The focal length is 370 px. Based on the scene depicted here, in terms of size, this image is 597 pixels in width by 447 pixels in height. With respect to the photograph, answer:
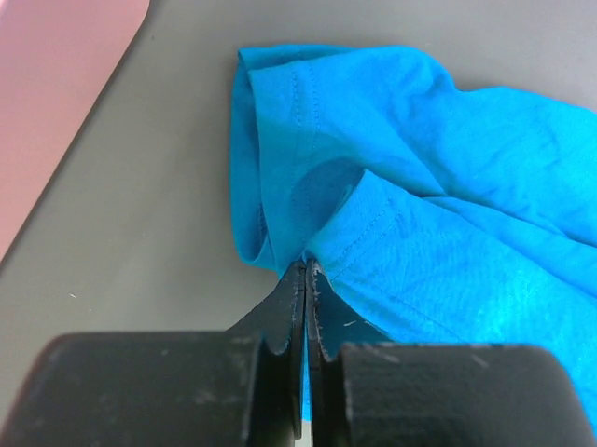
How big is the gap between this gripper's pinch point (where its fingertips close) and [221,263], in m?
0.037

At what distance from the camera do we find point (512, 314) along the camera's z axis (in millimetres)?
158

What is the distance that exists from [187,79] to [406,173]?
0.096 metres

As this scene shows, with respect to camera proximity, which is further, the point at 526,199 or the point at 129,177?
the point at 526,199

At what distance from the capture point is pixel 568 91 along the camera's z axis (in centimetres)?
17.1

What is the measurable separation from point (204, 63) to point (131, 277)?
93 millimetres

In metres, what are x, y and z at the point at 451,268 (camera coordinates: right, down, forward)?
(0.063, 0.019, 0.154)

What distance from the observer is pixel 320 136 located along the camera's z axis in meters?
0.137

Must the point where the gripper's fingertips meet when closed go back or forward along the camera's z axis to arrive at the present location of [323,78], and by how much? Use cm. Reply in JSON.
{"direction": "back", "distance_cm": 1.8}

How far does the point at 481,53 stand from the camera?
0.161 m

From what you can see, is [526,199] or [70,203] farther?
[526,199]

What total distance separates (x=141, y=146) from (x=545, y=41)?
184 mm

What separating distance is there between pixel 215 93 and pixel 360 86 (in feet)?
0.187

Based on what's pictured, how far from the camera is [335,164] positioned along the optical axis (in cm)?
14.5

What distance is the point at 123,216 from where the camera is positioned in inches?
5.81

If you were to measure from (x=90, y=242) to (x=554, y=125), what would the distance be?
208mm

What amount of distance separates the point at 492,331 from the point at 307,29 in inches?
5.91

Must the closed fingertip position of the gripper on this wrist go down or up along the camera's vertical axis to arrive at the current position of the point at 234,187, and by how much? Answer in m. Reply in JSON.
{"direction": "up", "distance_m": 0.034}

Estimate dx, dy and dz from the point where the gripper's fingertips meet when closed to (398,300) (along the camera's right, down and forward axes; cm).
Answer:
(3.9, 1.3, 0.4)

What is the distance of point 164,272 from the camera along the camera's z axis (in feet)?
0.506

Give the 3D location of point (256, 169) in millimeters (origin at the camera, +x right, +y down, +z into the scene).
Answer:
(-19, -22, 147)

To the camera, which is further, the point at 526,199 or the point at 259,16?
the point at 526,199

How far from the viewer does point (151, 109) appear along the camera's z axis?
14.2 cm

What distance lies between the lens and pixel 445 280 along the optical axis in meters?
0.154

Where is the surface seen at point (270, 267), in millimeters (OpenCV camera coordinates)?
(-14, 18, 149)
